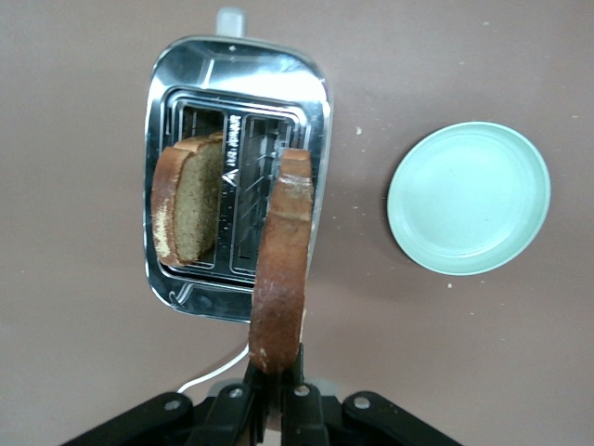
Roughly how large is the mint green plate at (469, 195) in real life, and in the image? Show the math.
True span ~ 19.8 cm
Opposite edges: (388, 198), (549, 198)
Span in pixels = 549 - 388 = 161 px
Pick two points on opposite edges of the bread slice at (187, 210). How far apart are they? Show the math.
True span ~ 10.5 cm
Opposite edges: (187, 138), (187, 264)
Span in pixels = 264 - 138 = 126 px
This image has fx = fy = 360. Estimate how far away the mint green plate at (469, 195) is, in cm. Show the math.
Depth = focal length * true span / span in pixels = 360 * 19.8 / 161 = 44.3 cm
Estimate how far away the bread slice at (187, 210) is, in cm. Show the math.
Depth = focal length * true span / span in pixels = 360 * 10.5 / 126 = 30.0 cm
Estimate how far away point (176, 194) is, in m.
0.265
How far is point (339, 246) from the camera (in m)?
0.506
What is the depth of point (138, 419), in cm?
10.2
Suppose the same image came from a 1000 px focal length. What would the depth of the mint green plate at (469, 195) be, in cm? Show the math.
Depth = focal length * true span / span in pixels = 1000 * 19.8 / 161 = 123.0 cm
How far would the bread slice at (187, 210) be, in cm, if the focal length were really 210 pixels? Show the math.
Depth = focal length * true span / span in pixels = 210 * 10.5 / 126 = 17.5 cm
